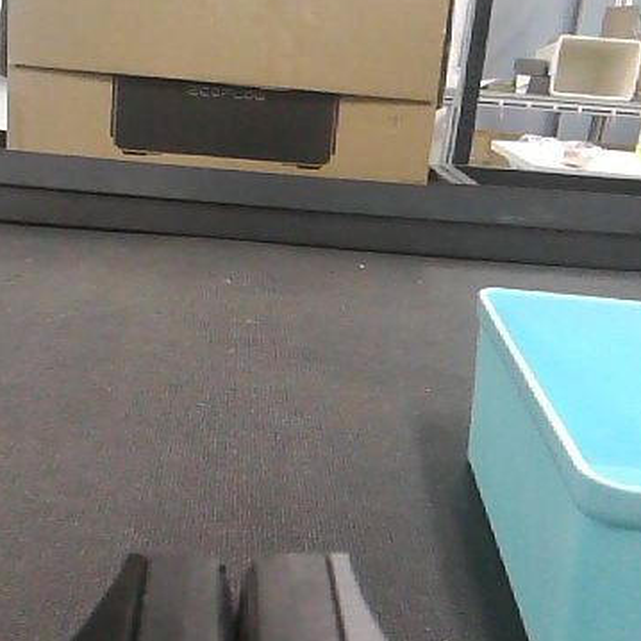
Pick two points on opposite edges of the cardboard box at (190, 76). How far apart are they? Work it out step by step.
Physical size ≈ 46.5 cm
Opposite edges: (11, 76), (441, 76)
Size in the image = 441 - 11 = 430 px
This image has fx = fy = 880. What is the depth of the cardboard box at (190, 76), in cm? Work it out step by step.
Depth = focal length · physical size / size in the image = 880 · 46.5 / 430 = 95.2 cm
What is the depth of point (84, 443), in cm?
50.5
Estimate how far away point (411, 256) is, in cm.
98.1
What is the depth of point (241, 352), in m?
0.661
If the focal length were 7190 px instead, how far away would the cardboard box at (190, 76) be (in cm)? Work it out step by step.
Depth = focal length · physical size / size in the image = 7190 · 46.5 / 430 = 777.5 cm
